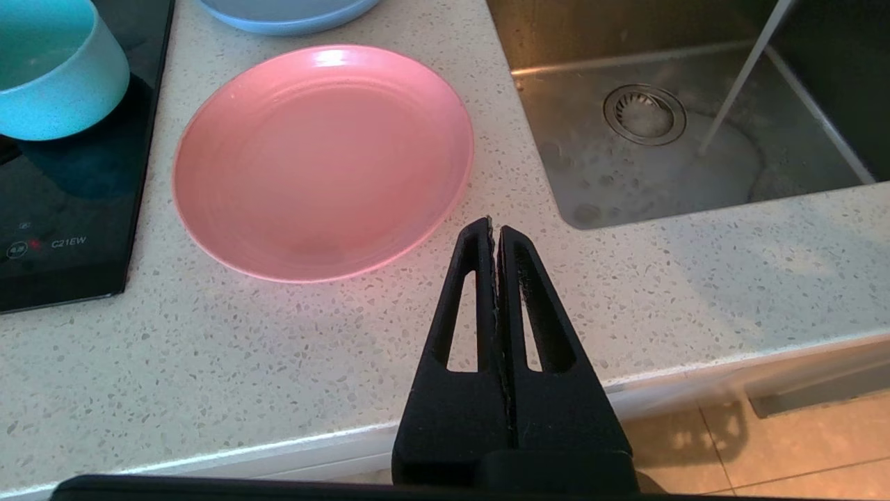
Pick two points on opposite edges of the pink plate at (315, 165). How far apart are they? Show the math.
True size ~ 20.3 cm
Endpoints: (179, 211), (467, 115)
Size in the image = sqrt((467 - 179)**2 + (211 - 115)**2) = 304 px
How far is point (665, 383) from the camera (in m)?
0.275
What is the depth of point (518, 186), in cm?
33.3
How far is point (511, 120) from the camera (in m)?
0.360
